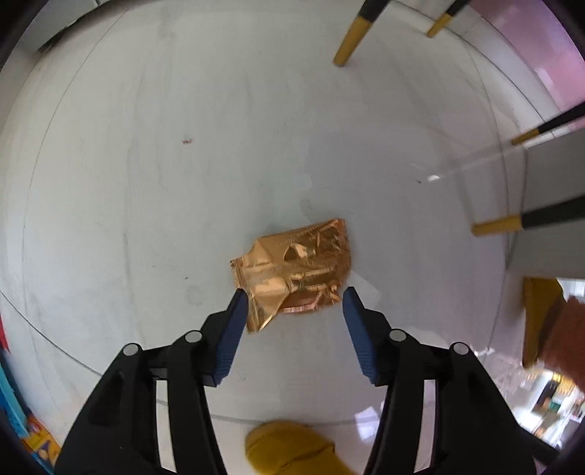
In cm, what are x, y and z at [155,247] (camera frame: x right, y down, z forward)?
(-12.0, 0.9, 16.7)

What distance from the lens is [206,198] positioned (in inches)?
7.10

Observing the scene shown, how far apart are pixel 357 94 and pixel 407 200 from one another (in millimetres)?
127

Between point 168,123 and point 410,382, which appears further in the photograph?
point 168,123

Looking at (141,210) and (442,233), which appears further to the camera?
(442,233)

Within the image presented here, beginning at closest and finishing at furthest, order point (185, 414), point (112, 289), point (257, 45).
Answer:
1. point (185, 414)
2. point (112, 289)
3. point (257, 45)

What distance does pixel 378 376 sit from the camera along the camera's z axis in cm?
6.9

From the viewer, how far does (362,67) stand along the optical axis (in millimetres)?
207

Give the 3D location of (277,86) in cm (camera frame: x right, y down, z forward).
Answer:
(-1.8, -15.3, 19.5)

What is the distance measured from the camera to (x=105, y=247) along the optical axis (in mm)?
158

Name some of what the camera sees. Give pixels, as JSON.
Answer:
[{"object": "crumpled gold foil wrapper", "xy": [294, 268]}, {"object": "yellow slipper", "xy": [292, 449]}]

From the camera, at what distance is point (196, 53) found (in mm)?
182

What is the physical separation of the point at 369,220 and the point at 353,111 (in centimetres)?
11.5

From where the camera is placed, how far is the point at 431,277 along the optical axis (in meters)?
0.201

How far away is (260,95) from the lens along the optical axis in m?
0.192

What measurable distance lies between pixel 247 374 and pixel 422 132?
0.307 metres

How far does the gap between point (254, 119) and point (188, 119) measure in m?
0.066

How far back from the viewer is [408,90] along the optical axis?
21.4cm
